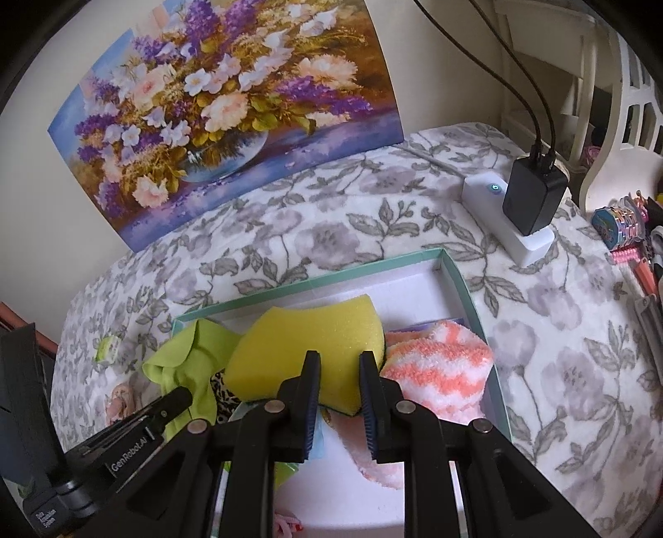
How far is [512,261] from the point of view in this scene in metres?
0.210

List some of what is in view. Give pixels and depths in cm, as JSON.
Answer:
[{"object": "yellow sponge", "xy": [307, 339], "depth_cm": 14.1}, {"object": "orange-and-white fuzzy sock", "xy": [439, 373], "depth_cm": 11.0}]

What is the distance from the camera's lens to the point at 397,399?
0.082 metres

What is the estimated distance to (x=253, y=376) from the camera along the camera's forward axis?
14.0 centimetres

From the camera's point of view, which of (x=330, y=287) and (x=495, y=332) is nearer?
(x=495, y=332)

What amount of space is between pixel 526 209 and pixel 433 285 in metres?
0.115

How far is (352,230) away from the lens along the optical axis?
0.919 feet

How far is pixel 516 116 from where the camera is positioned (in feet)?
1.053

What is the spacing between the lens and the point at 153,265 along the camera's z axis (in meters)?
0.383

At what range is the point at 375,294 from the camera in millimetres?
231

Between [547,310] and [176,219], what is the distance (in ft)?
1.873

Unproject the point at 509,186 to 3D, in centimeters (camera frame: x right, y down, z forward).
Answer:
(15.6, -9.5, 17.7)

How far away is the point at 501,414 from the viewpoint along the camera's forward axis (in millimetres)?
133

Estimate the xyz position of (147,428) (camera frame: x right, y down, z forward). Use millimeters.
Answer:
(-109, 79, 100)

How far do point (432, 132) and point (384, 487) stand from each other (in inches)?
19.02

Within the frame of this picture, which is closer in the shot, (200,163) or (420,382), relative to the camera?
(420,382)

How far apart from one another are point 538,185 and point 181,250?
18.82 inches
